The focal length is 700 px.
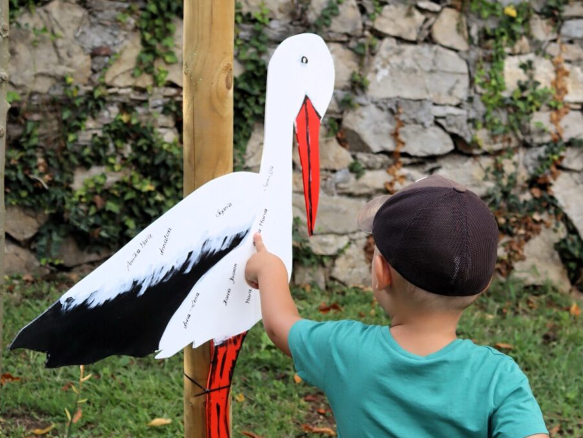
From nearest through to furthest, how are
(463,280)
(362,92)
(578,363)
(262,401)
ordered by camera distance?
1. (463,280)
2. (262,401)
3. (578,363)
4. (362,92)

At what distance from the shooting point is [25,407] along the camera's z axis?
9.08 ft

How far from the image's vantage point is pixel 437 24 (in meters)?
4.39

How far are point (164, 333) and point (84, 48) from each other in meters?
2.61

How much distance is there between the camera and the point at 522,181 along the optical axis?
15.2 ft

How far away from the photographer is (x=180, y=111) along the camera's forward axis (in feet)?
13.2

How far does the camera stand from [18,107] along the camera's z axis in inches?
148

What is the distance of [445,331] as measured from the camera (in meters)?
1.30

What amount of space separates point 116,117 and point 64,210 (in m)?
0.59

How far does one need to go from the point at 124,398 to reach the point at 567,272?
3186 millimetres

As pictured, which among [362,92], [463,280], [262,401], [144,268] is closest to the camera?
[463,280]

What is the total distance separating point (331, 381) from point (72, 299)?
0.58 meters

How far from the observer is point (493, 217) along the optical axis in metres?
1.33

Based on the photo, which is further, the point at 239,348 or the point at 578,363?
the point at 578,363

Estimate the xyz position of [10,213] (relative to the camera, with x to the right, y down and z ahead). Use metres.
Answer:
(-1.53, -0.03, 3.82)

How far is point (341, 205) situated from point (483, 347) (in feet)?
9.88

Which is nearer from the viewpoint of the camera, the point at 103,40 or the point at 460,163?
the point at 103,40

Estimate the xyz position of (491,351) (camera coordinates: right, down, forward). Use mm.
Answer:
(369, 243, 1294)

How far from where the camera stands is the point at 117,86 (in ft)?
12.7

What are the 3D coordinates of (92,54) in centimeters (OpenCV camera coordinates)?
(-108, -90, 382)

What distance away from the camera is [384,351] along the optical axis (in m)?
1.28

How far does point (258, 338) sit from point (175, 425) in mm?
803

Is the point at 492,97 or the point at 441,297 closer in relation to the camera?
the point at 441,297
